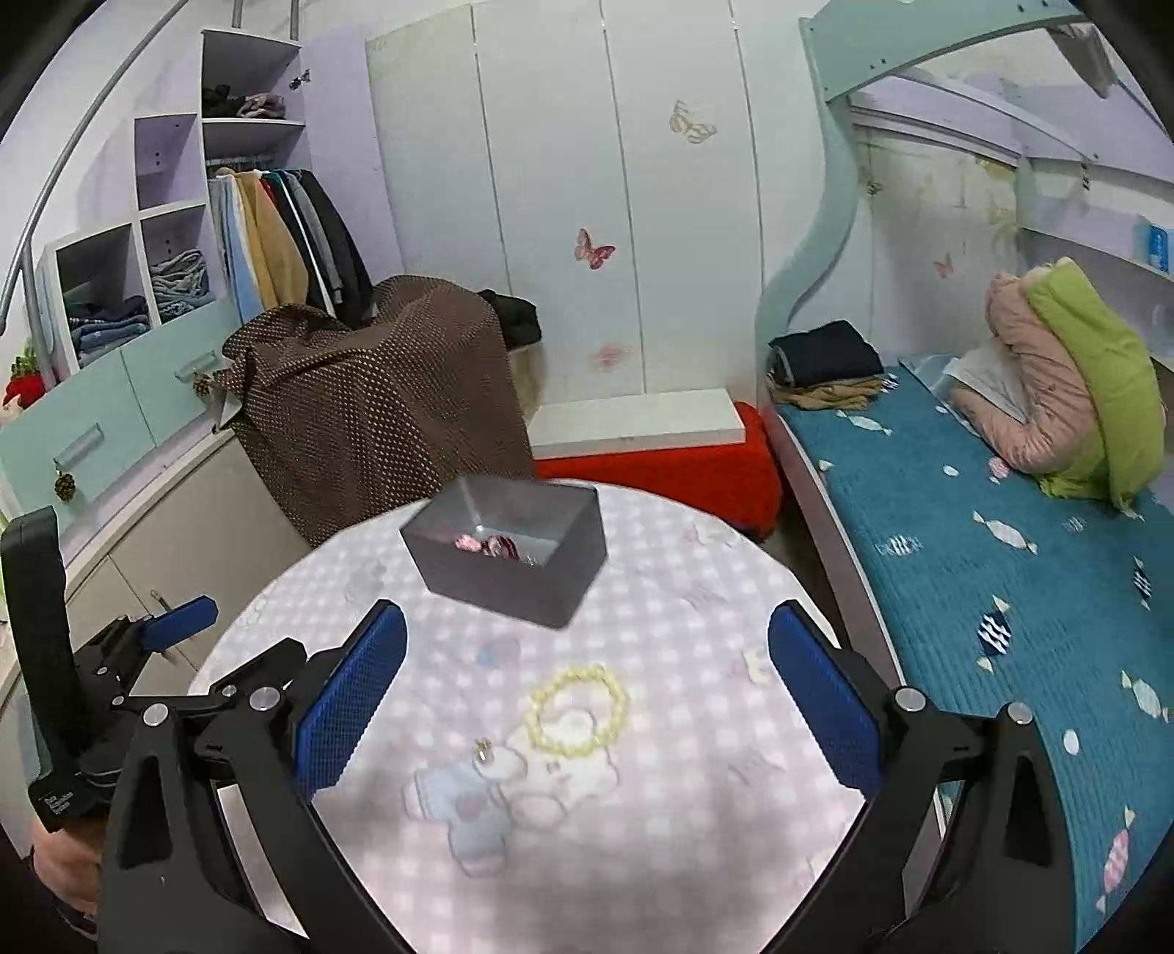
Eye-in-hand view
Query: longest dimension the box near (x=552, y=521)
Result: 165 mm.
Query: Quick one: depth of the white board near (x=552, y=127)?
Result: 1050 mm.
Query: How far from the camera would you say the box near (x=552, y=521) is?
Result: 399 mm.
